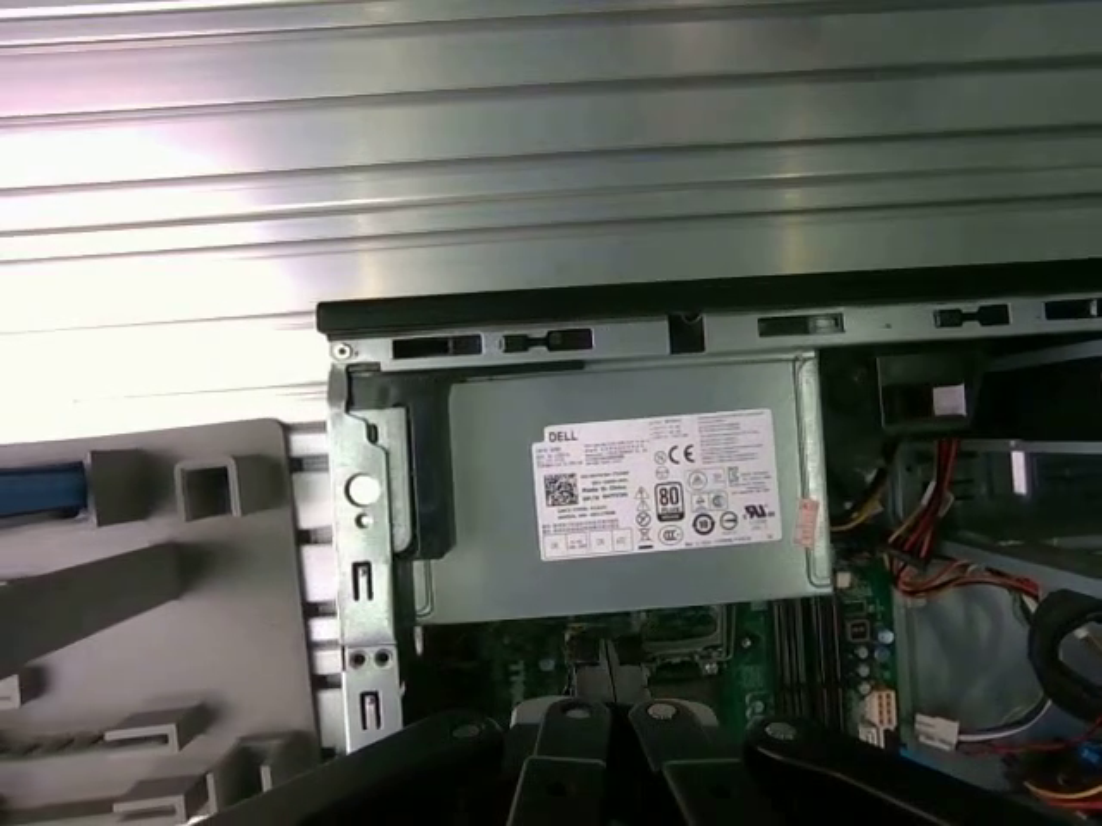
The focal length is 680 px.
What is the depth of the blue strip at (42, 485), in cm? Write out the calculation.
True size ≈ 2.1 cm
Edges: (42, 466), (44, 513)
Apparent size = √((44 - 42)² + (513 - 466)²) = 47 px
Depth = focal length · true size / apparent size = 680 · 2.1 / 47 = 30.4 cm
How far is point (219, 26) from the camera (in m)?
0.374
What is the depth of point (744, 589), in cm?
21.6
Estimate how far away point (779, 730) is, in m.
0.110
